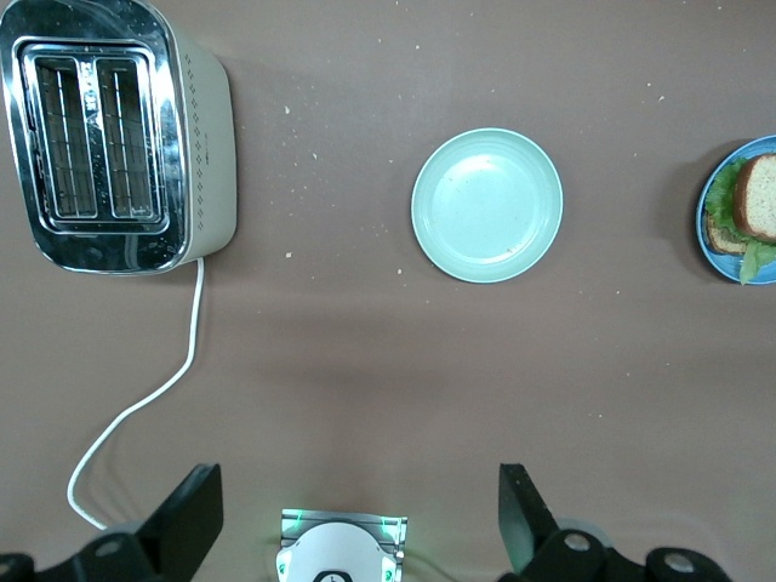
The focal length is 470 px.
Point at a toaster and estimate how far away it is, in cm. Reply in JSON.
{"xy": [119, 106], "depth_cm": 43.7}
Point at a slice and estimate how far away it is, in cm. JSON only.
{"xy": [755, 184], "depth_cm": 56.5}
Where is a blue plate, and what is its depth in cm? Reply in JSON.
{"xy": [725, 263], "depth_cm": 64.3}
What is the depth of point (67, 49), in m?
0.401
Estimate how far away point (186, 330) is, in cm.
65.0
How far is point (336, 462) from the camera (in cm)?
70.6
